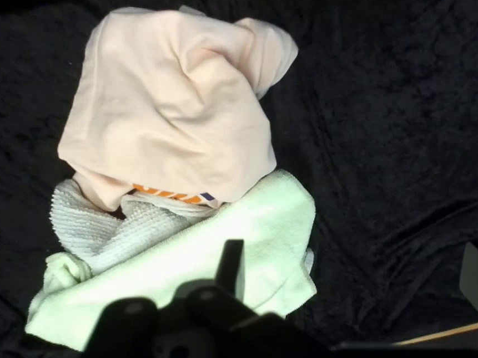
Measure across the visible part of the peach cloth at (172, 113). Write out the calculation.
Actual size: about 17.2 cm
Opposite edges: (75, 95), (269, 131)
Apparent size = sqrt((269 - 75)^2 + (131 - 95)^2) = 197 px
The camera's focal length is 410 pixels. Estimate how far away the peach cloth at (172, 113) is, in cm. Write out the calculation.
Distance from the camera = focal length * actual size / apparent size = 410 * 17.2 / 197 = 35.8 cm
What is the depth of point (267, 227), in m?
0.40
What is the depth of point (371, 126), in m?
0.44
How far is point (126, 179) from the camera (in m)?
0.36
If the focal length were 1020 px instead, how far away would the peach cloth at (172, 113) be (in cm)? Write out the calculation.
Distance from the camera = focal length * actual size / apparent size = 1020 * 17.2 / 197 = 89.1 cm
